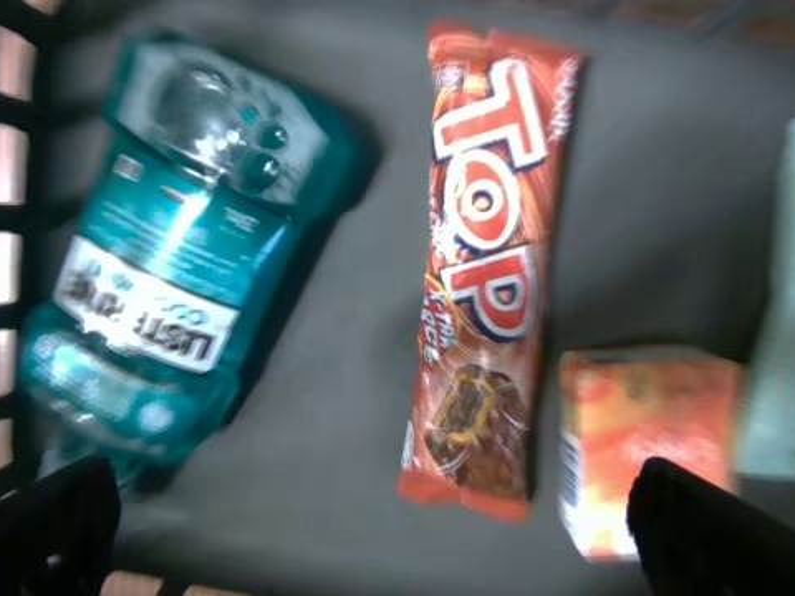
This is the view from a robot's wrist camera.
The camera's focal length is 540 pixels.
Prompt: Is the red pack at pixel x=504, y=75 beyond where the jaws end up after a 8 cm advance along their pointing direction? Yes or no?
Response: Yes.

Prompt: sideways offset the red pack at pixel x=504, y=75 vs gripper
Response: 4.6 cm right.

